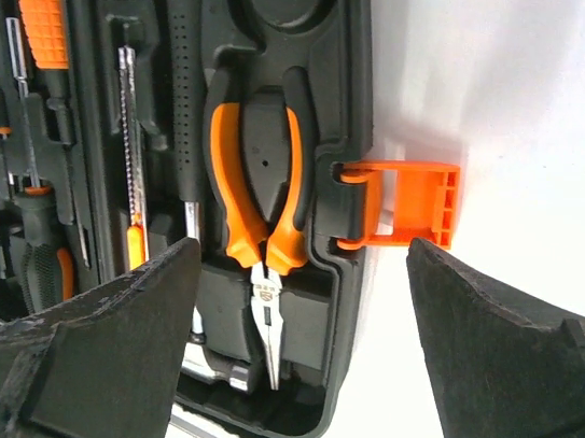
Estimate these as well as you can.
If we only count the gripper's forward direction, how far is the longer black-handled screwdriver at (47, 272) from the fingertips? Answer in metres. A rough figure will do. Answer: roughly 0.05 metres
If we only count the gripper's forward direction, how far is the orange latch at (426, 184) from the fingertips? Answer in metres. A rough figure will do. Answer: roughly 0.03 metres
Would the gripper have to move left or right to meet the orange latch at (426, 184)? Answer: right
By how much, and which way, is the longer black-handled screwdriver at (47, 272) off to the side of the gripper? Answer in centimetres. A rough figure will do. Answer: left: 17 centimetres
